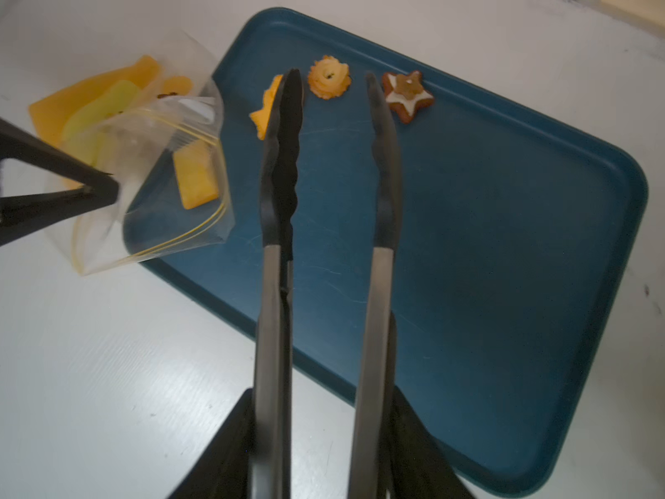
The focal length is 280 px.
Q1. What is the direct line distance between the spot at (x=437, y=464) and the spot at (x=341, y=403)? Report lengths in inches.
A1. 6.7 in or so.

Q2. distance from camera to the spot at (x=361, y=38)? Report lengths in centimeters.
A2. Its depth is about 26.3 cm.

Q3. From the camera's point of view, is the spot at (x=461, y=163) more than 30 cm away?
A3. no

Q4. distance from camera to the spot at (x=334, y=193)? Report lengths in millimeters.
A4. Its depth is about 246 mm.

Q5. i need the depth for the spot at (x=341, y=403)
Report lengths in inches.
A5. The spot at (x=341, y=403) sits about 8.7 in away.

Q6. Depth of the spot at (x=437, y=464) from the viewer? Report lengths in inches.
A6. 2.6 in.

